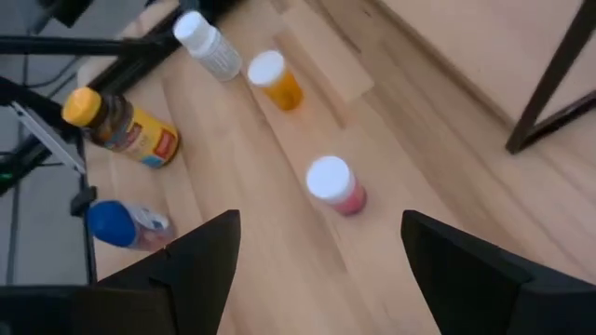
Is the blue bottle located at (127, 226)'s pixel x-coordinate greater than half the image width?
no
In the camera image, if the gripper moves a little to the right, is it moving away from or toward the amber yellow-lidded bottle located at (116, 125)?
away from
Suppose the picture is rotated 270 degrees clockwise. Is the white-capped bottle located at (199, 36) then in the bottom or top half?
bottom
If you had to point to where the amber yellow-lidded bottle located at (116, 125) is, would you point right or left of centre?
left
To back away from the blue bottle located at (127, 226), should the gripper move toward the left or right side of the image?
right
